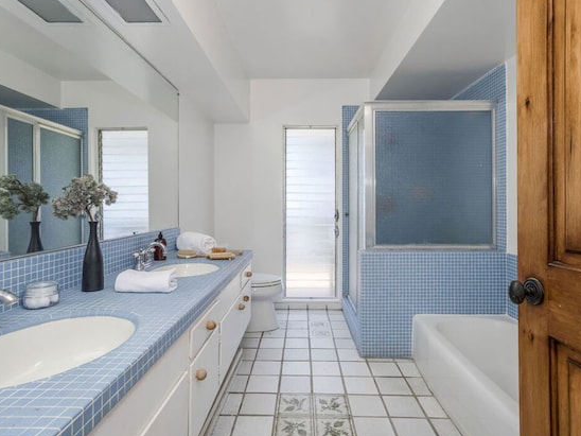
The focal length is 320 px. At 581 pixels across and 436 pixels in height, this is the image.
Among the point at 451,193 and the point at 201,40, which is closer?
the point at 201,40

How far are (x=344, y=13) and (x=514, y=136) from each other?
1.49 meters

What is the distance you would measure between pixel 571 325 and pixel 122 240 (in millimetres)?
1927

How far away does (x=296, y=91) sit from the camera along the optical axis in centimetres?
344

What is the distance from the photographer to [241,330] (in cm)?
209

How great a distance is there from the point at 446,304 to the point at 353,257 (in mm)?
957

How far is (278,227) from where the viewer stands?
3500 mm

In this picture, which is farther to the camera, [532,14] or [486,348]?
[486,348]

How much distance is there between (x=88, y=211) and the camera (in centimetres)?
138

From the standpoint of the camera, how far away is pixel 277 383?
80.1 inches

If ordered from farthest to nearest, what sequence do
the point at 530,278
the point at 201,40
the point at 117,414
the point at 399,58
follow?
the point at 399,58, the point at 201,40, the point at 530,278, the point at 117,414

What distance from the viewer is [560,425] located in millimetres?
743

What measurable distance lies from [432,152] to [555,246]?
5.69 ft

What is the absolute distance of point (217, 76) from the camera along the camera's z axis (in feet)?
7.60

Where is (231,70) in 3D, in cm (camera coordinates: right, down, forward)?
(-49, -124, 268)

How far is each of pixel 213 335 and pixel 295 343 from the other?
1.36 metres

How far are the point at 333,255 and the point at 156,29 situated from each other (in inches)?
103

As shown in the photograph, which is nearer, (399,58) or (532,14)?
(532,14)

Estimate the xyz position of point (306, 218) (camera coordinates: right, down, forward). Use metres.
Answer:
(0.19, 0.00, 3.55)

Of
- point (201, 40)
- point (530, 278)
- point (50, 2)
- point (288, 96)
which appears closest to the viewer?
point (530, 278)

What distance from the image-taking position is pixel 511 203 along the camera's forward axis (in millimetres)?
2187

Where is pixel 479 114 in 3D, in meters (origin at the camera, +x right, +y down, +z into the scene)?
(1.42, -0.78, 2.33)

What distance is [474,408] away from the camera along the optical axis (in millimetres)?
1456
